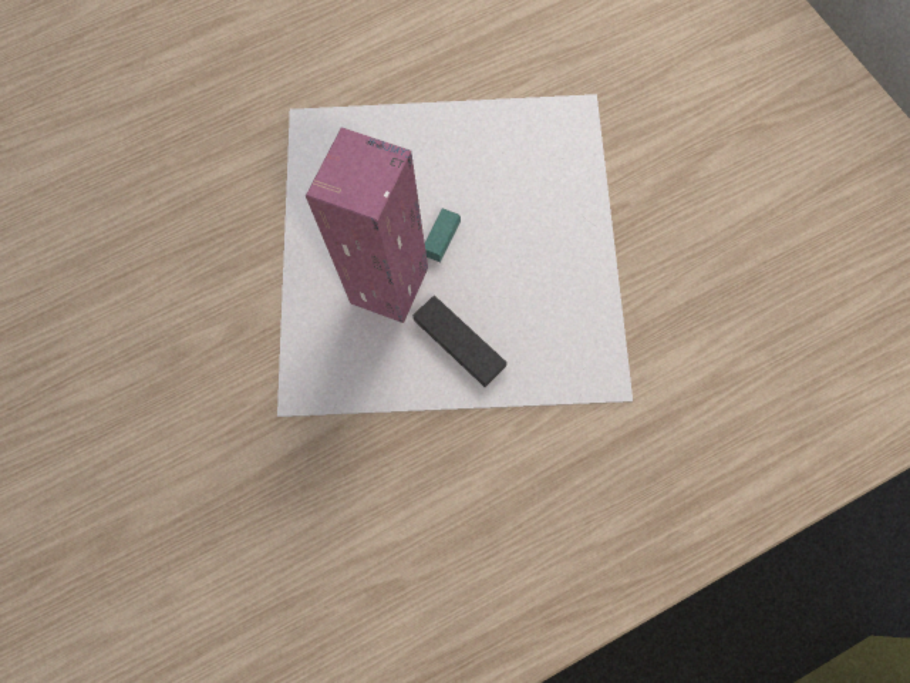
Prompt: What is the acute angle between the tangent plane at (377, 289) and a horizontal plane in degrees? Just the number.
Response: 90

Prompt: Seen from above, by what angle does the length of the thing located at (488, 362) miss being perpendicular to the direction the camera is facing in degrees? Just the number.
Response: 45

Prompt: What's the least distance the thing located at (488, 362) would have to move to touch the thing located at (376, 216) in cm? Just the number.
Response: 0.6

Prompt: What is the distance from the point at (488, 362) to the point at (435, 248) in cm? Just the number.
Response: 10.4

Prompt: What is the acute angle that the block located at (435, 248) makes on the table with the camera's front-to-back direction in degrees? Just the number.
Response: 28

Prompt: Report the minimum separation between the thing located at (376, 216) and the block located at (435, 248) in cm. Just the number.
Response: 0.9

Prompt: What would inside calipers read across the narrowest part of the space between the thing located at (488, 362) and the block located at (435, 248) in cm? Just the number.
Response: 3.3

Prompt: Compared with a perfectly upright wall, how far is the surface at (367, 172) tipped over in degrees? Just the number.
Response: 90

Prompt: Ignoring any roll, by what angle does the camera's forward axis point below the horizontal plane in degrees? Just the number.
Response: 71

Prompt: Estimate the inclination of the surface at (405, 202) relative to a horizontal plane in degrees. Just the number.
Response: 90

